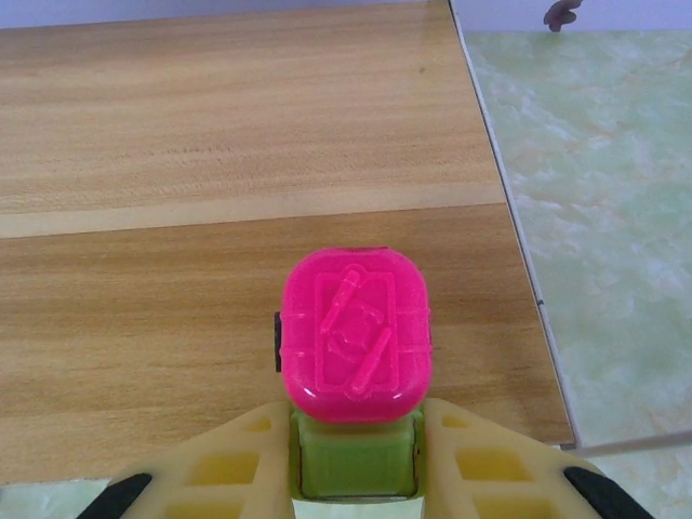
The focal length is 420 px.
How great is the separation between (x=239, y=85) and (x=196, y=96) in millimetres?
18

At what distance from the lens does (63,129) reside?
0.17m

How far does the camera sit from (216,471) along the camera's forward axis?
2.63 inches

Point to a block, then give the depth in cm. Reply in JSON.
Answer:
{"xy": [351, 335], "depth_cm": 6.8}

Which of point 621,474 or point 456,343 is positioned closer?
point 456,343

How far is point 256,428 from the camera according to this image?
7.8cm

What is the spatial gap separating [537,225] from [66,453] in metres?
0.32

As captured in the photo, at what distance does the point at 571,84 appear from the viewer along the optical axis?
1.301ft

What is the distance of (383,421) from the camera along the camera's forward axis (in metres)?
0.07

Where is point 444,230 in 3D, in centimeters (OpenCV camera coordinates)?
(3.3, -1.0, 14.3)

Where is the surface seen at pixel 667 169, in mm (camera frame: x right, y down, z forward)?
(269, -77, 351)

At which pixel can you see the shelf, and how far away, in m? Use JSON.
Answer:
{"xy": [162, 130], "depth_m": 0.167}

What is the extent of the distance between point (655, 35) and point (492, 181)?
0.43 meters

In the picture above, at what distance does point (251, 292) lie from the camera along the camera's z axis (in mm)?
135

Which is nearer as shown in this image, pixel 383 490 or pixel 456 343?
pixel 383 490

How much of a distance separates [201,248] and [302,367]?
88mm

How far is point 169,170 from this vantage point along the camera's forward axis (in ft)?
0.52

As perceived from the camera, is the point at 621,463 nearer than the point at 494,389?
No

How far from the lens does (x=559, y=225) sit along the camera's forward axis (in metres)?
0.33
